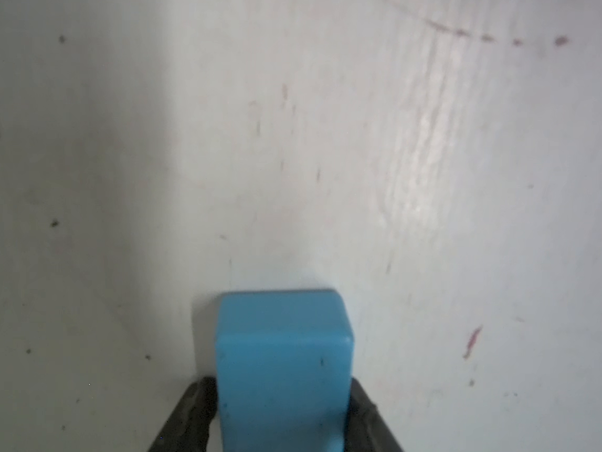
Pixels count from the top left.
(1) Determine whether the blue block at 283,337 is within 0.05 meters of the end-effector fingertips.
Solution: yes
